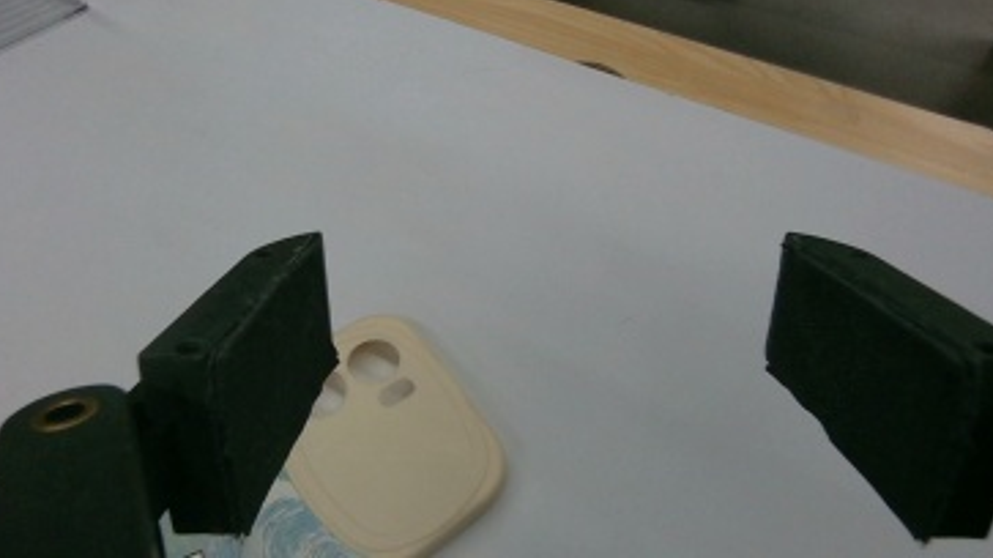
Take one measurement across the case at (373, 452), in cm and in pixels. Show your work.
Real span ≈ 6.2 cm
Edge pixels: (310, 505), (457, 382)
Span in pixels = √((457 - 310)² + (505 - 382)²) = 192 px
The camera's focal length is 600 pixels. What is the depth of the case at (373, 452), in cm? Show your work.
Depth = focal length × real span / span in pixels = 600 × 6.2 / 192 = 19.4 cm
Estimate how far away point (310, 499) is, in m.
0.192
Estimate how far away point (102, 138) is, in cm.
29.9
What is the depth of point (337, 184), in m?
0.284
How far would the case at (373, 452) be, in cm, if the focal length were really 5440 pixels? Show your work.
Depth = focal length × real span / span in pixels = 5440 × 6.2 / 192 = 175.7 cm
